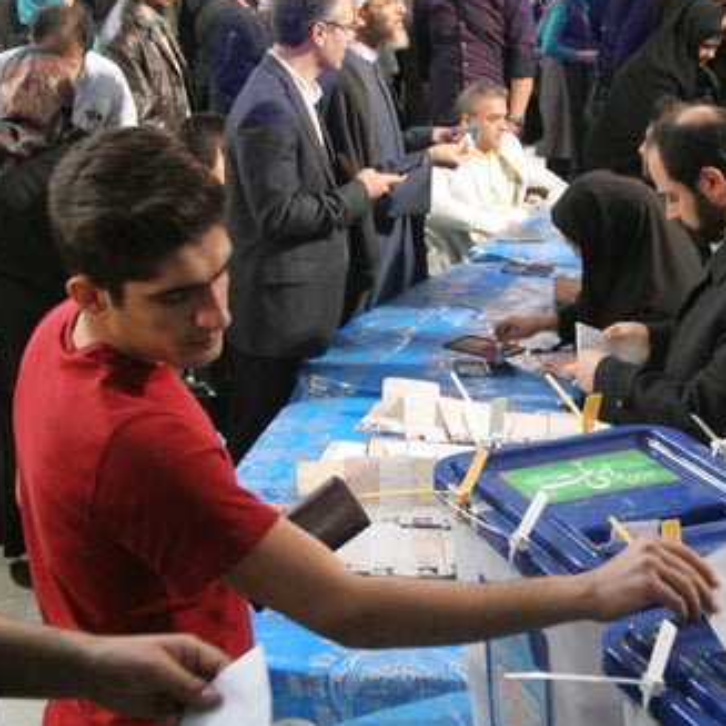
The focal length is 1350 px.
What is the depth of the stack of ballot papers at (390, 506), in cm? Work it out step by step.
Opposite edges: (297, 464), (454, 573)
Actual size ~ 39.7 cm
Size in pixels = sqrt((454 - 297)**2 + (573 - 464)**2) = 191 px
Depth = focal length * actual size / size in pixels = 1350 * 39.7 / 191 = 280.6 cm
